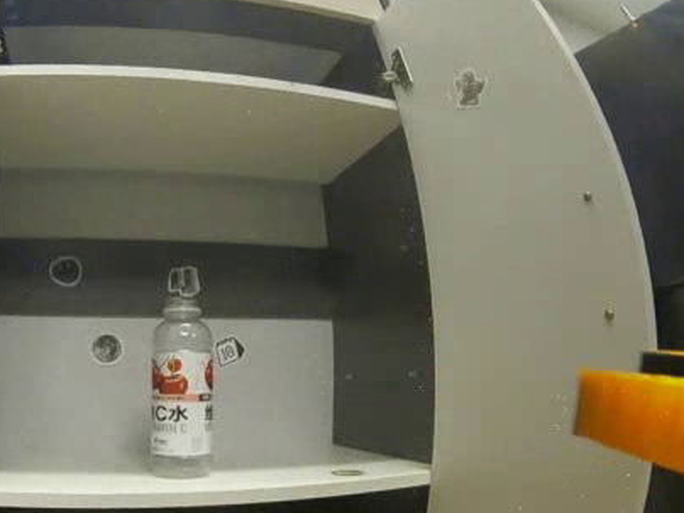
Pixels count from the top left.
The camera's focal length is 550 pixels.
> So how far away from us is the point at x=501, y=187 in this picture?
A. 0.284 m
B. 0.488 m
B
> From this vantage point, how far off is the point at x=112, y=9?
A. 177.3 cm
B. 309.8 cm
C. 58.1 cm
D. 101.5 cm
C
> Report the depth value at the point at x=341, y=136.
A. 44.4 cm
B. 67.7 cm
B
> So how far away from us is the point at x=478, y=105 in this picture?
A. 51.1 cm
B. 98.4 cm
A
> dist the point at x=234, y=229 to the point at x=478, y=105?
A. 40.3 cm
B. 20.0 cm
A
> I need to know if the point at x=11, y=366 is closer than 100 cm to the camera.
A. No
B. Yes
B
